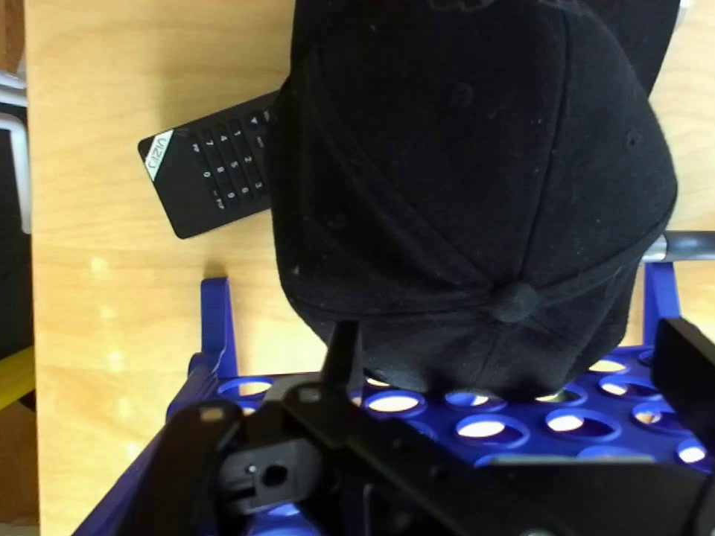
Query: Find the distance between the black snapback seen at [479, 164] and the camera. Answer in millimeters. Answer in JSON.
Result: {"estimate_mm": 178}
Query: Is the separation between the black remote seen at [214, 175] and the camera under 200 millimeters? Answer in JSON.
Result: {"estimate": false}
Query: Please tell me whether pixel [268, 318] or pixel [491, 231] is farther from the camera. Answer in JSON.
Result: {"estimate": "pixel [268, 318]"}
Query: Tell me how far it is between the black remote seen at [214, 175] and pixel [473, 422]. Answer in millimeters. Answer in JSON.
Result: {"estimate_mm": 182}
